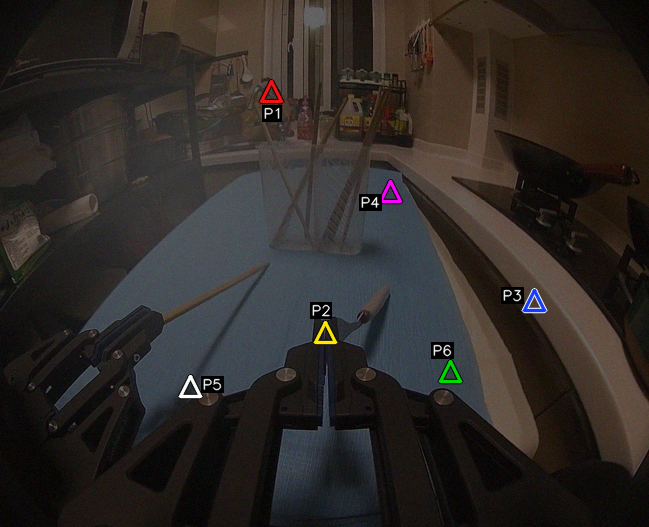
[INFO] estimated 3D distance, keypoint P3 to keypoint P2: 26.4 centimeters.
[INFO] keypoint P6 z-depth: 19.1 centimeters.
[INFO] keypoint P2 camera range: 11.9 centimeters.
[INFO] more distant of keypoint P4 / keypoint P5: Keypoint P4.
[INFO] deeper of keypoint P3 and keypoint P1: Keypoint P1.
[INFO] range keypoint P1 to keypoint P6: 139.0 centimeters.
